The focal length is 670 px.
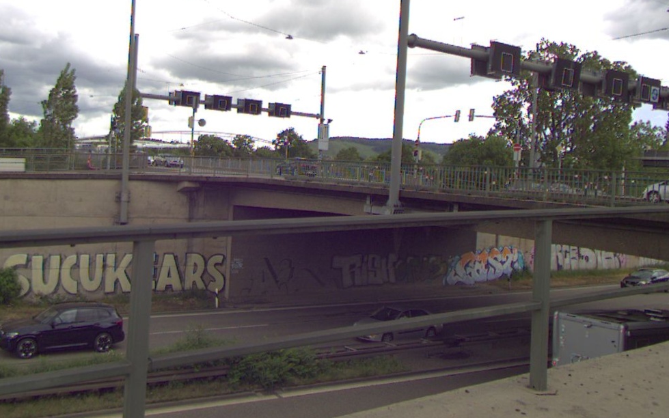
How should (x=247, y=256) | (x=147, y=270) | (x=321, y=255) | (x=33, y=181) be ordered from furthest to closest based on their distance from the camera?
1. (x=321, y=255)
2. (x=247, y=256)
3. (x=147, y=270)
4. (x=33, y=181)

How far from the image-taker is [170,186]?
36111 millimetres

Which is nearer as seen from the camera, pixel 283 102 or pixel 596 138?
pixel 283 102

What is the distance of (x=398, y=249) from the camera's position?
47.3m

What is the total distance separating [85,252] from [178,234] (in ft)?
17.5

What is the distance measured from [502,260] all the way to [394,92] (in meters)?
33.0

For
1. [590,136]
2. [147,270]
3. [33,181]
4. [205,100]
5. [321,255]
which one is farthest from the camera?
[590,136]

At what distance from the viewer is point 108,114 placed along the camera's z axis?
4240 cm

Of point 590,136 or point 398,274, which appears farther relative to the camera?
point 590,136

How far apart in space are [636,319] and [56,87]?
119 feet

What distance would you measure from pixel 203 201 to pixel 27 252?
10019 mm

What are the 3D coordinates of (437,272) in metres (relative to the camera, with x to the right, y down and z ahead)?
(7.15, 4.31, 50.18)

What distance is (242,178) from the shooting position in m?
35.8

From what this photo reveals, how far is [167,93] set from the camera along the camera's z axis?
177 feet

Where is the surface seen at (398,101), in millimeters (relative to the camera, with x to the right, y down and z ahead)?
(2339, -3901, 25743)

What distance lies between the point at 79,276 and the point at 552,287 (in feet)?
108

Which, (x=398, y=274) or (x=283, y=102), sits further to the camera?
(x=283, y=102)

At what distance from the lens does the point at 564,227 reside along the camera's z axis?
22.7 meters

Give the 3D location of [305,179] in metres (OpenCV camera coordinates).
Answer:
(-1.36, -1.25, 30.43)

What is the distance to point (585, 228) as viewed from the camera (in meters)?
22.2

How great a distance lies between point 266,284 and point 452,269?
16486mm

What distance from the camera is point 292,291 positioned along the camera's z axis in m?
40.5

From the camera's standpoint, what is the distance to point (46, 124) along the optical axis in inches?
1663
